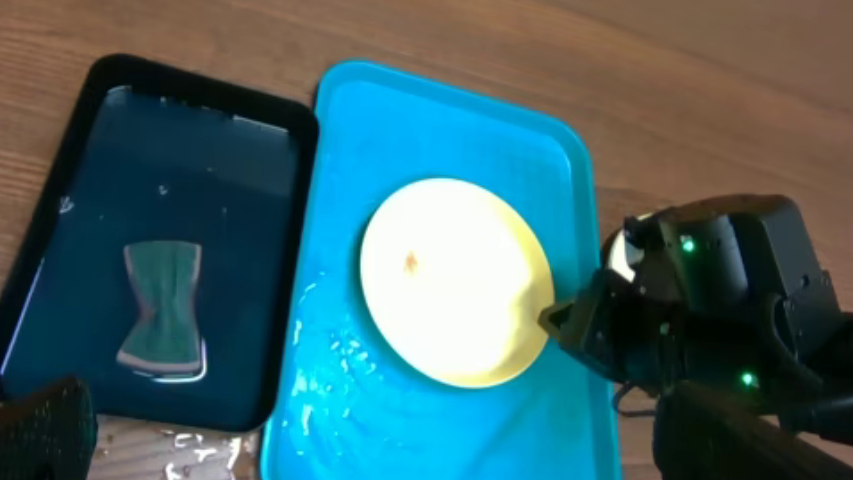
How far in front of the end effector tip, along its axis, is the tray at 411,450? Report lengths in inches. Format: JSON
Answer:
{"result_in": 9.7}
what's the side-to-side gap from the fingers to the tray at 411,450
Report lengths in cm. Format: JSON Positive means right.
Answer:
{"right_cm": 2.7}
